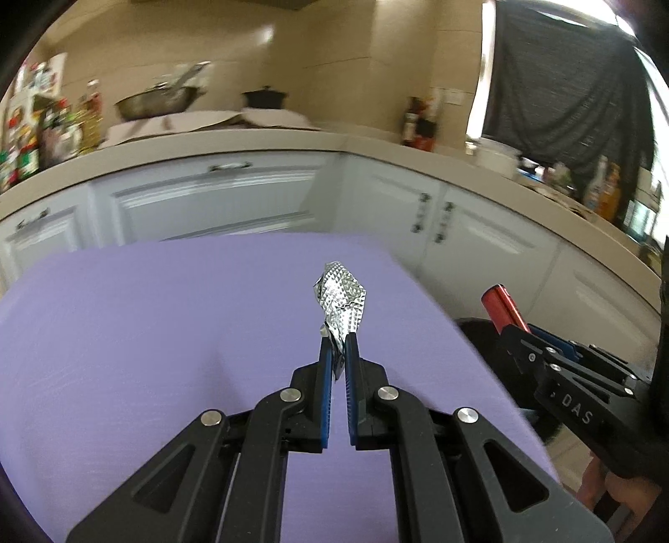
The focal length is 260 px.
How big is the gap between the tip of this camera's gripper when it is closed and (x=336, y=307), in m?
0.021

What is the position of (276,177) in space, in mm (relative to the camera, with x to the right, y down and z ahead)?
(-188, -312, 716)

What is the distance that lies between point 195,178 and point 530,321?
932 millimetres

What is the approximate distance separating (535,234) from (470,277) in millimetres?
217

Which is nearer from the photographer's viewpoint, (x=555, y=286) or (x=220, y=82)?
(x=555, y=286)

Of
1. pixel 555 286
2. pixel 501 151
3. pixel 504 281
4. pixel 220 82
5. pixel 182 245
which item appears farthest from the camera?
pixel 220 82

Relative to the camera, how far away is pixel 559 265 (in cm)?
42.2

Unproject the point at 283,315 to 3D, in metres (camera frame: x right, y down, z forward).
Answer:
(-0.058, 0.036, 0.263)

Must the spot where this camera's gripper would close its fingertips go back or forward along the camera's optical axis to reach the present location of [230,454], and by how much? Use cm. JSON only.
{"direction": "back", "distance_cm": 7.2}

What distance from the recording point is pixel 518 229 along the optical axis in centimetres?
48.2

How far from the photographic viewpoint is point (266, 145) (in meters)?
0.624

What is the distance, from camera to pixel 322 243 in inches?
16.56

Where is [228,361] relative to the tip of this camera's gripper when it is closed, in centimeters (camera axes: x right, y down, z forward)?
(-9.6, 3.6, 7.2)

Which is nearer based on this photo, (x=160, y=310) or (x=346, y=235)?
(x=160, y=310)

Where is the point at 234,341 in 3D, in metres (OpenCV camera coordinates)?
(-0.097, 0.057, 0.222)

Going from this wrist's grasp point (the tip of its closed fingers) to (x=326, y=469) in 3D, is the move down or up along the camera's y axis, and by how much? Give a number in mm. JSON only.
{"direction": "down", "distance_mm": 93}

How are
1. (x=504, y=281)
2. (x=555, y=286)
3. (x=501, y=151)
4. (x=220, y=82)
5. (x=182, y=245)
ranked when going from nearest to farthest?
(x=182, y=245) < (x=555, y=286) < (x=504, y=281) < (x=501, y=151) < (x=220, y=82)

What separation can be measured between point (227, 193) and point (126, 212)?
11.57 inches

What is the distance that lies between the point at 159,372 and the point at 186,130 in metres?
0.608

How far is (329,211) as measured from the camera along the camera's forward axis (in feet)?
3.059

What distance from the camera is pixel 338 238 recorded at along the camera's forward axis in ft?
1.460

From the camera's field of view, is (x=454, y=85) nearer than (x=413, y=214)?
No

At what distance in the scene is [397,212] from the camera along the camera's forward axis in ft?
2.428

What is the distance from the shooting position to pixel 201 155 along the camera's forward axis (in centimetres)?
52.7

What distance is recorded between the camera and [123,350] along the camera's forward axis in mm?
178

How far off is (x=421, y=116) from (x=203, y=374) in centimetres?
118.5

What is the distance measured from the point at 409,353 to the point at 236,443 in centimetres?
20.8
